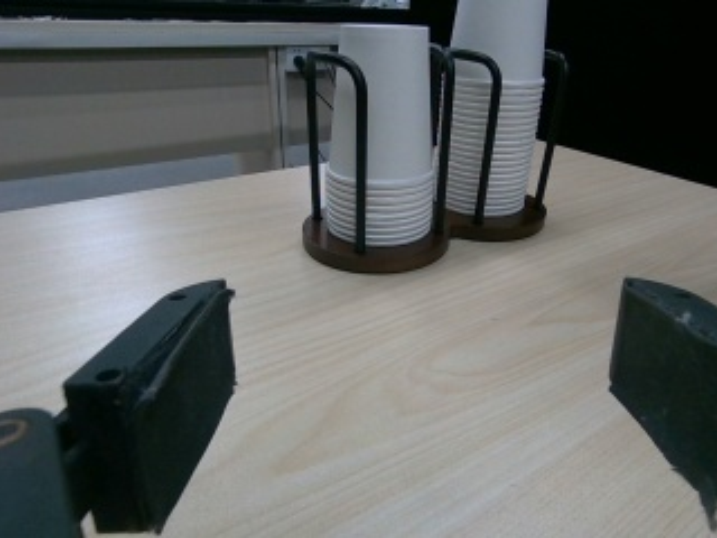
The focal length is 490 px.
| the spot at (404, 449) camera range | 7.5 inches |
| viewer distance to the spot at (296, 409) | 8.2 inches |
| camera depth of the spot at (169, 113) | 53.5 inches |
